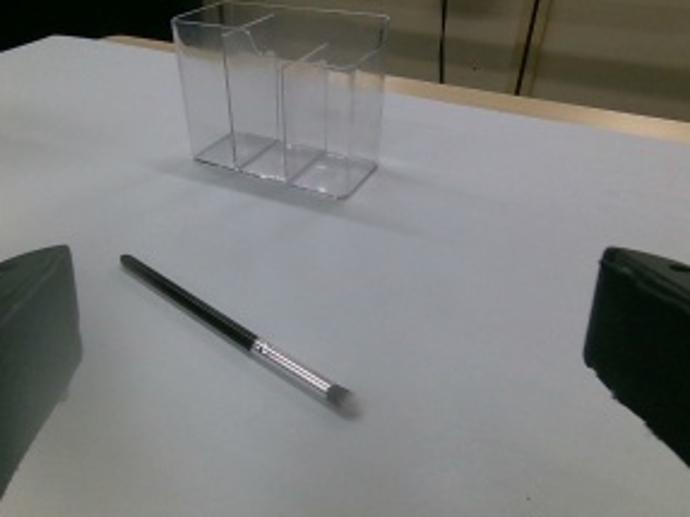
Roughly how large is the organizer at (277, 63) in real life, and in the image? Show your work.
True size ≈ 13.3 cm
Opposite edges: (182, 90), (381, 107)
Size in the image = √((381 − 182)² + (107 − 90)²) = 200 px
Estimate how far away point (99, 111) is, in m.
0.475
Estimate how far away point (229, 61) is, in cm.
32.1
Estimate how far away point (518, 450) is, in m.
0.186
